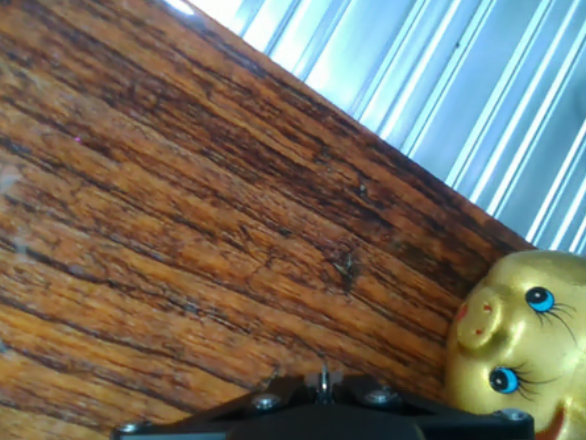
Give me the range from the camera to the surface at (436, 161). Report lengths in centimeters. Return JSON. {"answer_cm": 36.3}
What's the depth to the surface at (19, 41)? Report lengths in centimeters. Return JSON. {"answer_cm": 27.1}
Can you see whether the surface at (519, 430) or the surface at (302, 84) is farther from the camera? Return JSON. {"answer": "surface at (302, 84)"}
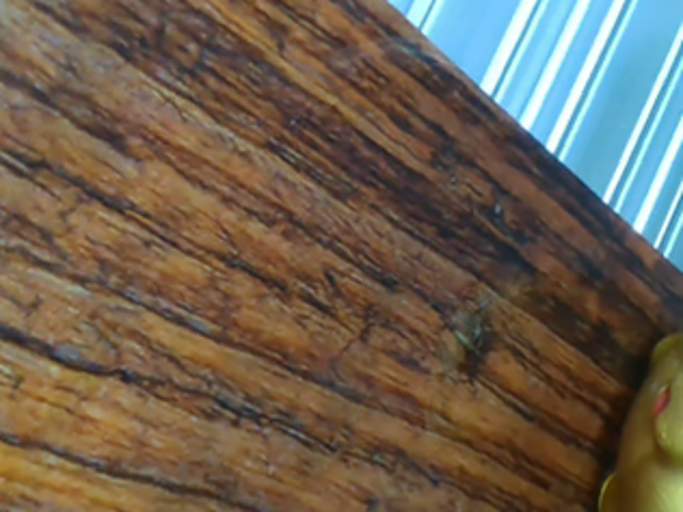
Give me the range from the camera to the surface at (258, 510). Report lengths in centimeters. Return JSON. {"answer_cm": 30.4}
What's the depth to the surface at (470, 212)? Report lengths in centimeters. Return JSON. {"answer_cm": 34.1}
